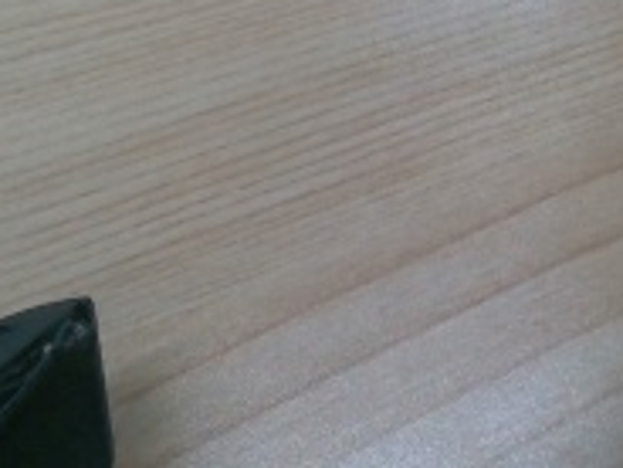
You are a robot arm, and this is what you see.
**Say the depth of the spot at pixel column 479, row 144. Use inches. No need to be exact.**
The depth is 5 inches.

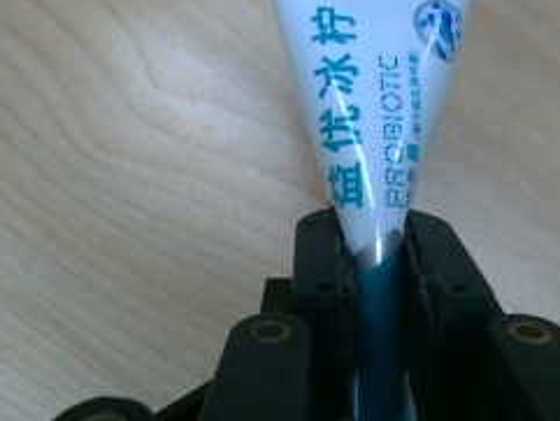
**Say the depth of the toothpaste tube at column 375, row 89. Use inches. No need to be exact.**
The depth is 3 inches.

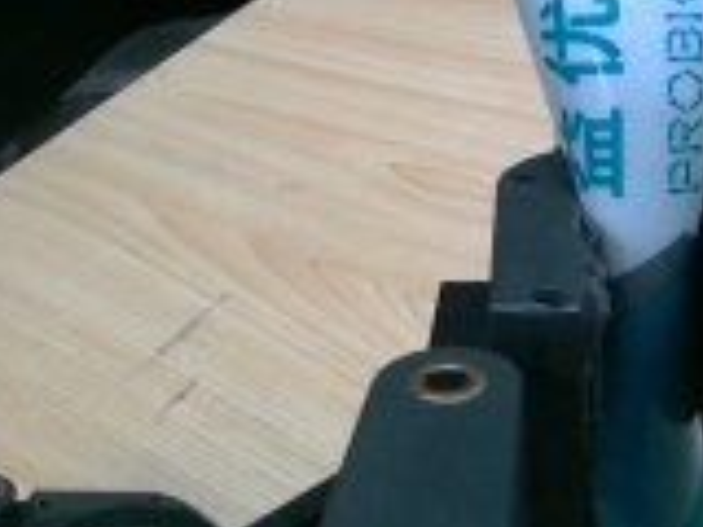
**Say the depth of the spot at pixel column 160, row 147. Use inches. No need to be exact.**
The depth is 17 inches.

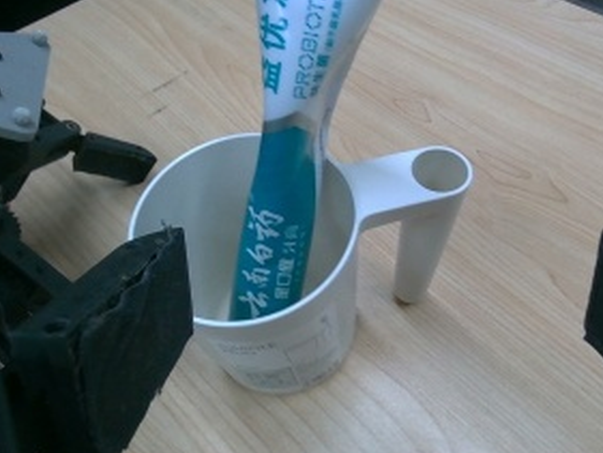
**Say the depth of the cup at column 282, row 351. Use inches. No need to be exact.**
The depth is 6 inches.

